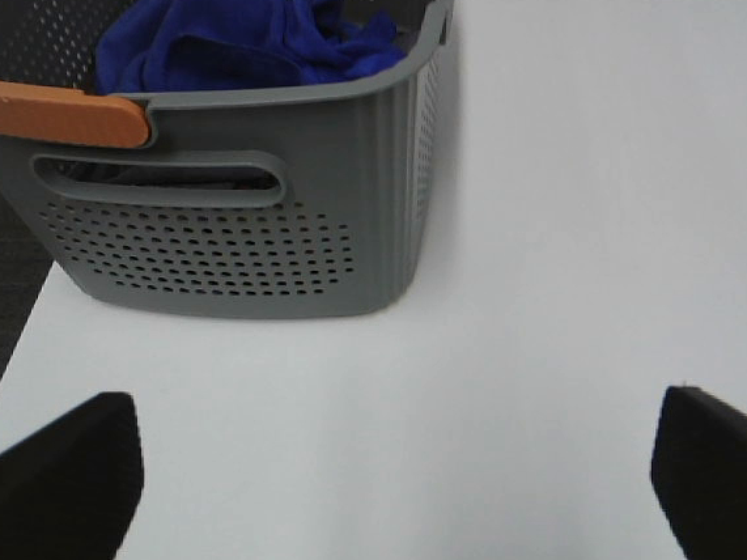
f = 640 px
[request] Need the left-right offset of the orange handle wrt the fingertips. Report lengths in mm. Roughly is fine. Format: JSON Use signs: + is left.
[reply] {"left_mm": 137}
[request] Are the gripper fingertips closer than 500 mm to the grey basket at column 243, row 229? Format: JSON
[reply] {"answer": true}
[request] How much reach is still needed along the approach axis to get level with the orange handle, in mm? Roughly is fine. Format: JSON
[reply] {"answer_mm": 175}
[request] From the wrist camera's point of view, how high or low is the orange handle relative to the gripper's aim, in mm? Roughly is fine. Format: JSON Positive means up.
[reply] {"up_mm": 34}
